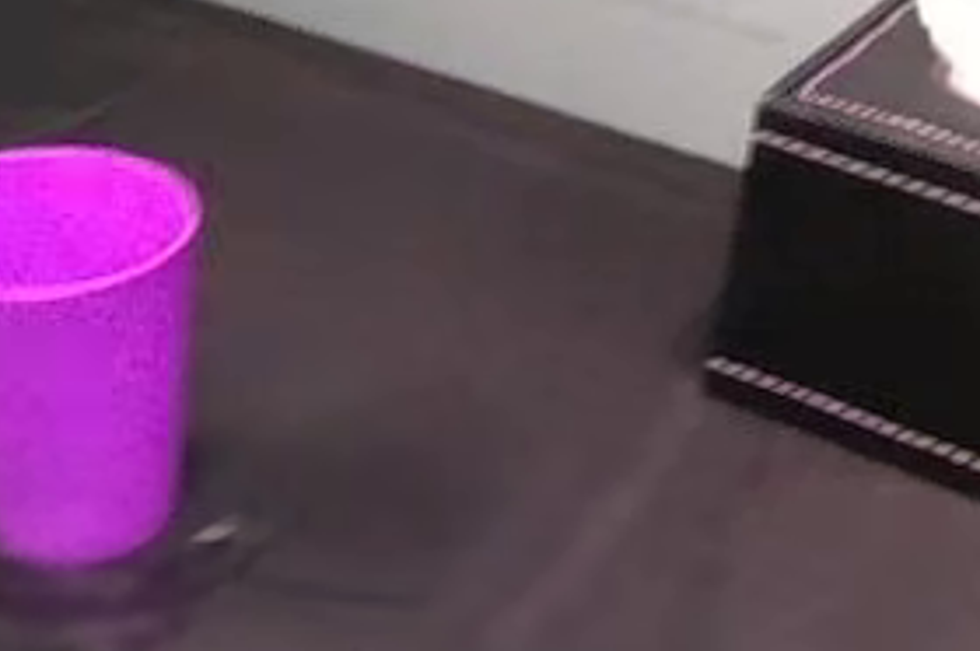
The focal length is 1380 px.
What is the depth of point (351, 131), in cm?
52.2
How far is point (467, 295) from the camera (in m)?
0.440
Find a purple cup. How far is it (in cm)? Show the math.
Position in the image: (36, 260)
Endpoints: (36, 148), (36, 561)
Apparent size = 561 - 148 = 413 px
Real size ≈ 9.6 cm
Depth = focal length * real size / apparent size = 1380 * 9.6 / 413 = 32.1 cm
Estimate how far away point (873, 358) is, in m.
0.380
